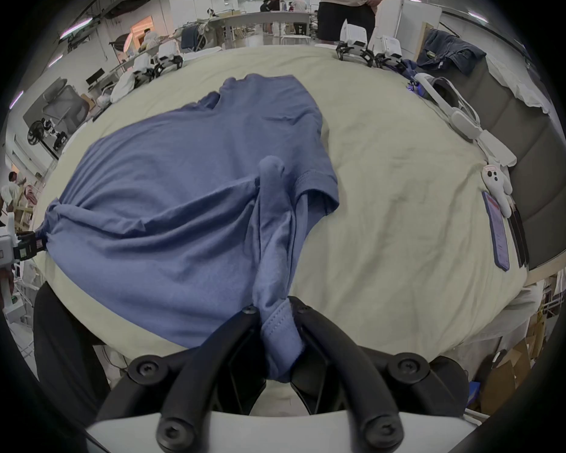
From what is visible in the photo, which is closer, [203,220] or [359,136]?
[203,220]

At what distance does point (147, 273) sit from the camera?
120 millimetres

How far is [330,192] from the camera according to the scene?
147 mm

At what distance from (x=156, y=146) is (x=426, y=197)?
0.394 m

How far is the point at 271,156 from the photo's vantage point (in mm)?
168

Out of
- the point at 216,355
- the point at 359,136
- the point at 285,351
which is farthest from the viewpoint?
the point at 359,136

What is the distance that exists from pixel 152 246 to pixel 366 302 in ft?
0.655

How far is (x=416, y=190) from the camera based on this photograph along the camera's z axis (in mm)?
175

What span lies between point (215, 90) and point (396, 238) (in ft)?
1.407

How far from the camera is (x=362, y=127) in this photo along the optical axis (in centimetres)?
22.0

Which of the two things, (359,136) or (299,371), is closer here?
(299,371)

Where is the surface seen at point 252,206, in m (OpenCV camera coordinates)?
(-0.027, -0.018, 0.148)

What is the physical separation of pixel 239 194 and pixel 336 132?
16.4 centimetres

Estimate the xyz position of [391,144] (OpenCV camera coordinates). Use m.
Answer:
(0.164, -0.123, 0.208)

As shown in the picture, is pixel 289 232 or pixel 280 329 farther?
pixel 289 232

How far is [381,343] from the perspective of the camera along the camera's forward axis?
0.111 metres

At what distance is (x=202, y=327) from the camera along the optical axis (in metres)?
0.112

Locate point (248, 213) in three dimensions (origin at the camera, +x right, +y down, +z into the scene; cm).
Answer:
(-3.0, -1.1, 14.6)

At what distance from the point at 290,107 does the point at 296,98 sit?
0.039m

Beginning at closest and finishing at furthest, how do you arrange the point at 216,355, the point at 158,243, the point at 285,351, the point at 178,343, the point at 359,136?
the point at 216,355
the point at 285,351
the point at 178,343
the point at 158,243
the point at 359,136

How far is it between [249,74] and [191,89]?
15.4 centimetres

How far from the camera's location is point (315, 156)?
169 millimetres

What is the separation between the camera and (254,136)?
199 mm
